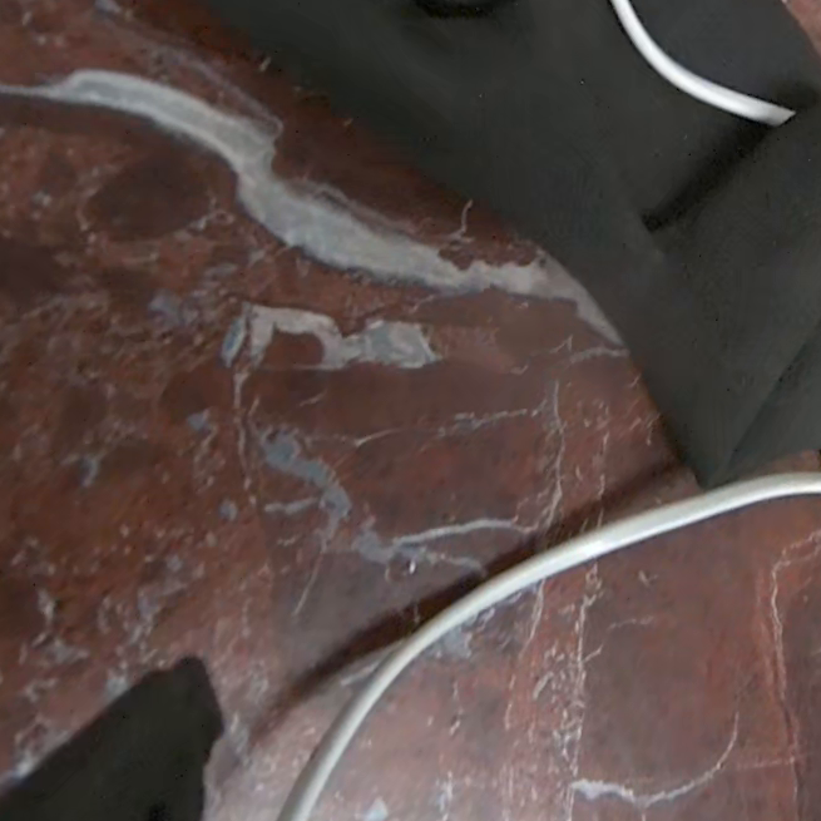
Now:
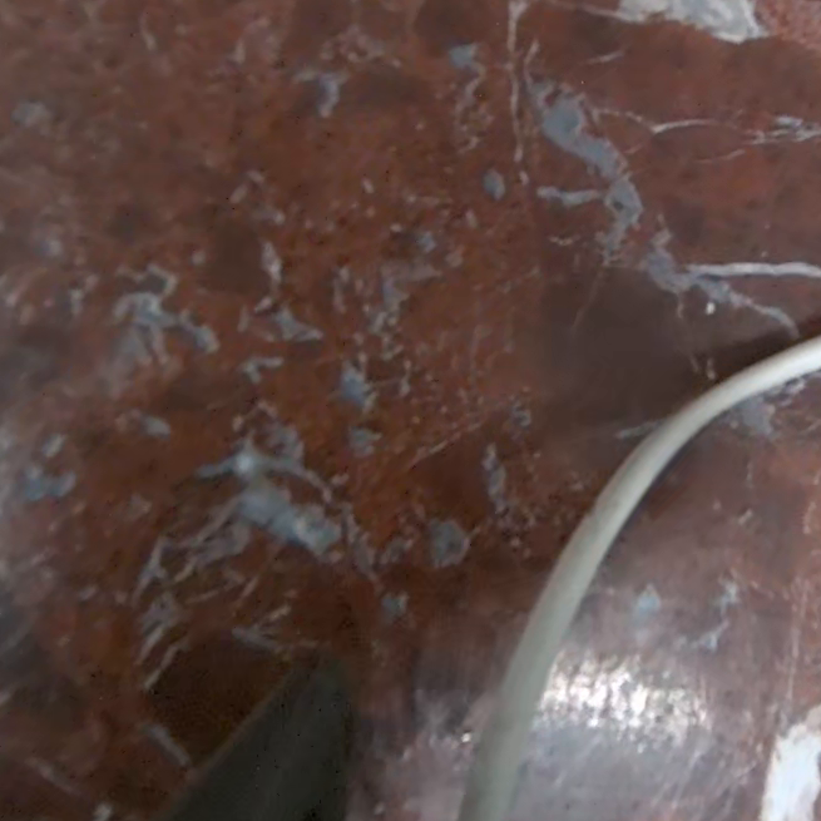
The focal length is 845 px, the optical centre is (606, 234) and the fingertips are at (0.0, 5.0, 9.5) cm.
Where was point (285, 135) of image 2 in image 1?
[55, 506]
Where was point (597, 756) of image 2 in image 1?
out of view
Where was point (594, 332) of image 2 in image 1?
[317, 606]
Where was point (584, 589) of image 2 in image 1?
[312, 809]
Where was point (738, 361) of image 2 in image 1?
[438, 605]
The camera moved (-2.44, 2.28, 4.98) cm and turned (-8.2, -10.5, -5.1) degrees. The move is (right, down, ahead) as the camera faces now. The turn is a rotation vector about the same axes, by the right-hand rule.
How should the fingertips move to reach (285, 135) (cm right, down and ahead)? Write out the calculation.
Same point in image 1: (55, 506)
Lens distortion: small, but non-square pixels can throw off triangulation
Estimated depth ≈ 9.4 cm
Right of the camera = (x − centre x) × depth ÷ focal length = (285 − 606) × 9.4 ÷ 845 = -3.6 cm
Down from the camera = (y − centre y) × depth ÷ focal length = (135 − 234) × 9.4 ÷ 845 = -1.1 cm
From the fingertips = (right, down, depth) − fingertips = (-3.6, -1.1, 9.4) − (0.0, 5.0, 9.5) = (-3.6, -6.1, -0.1) cm
Between the fingers? no
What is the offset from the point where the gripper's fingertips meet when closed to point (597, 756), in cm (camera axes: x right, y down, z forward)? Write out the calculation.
Same point in image 1: out of view, so can't triangulate
Estimated depth ≈ 11.5 cm
Right of the camera ≈ -0.1 cm
Down from the camera ≈ 6.7 cm
From the fingertips = (right, down, depth) − fingertips = (-0.1, 6.7, 11.5) − (0.0, 5.0, 9.5) = (-0.1, 1.7, 2.0) cm
Between the fingers? no
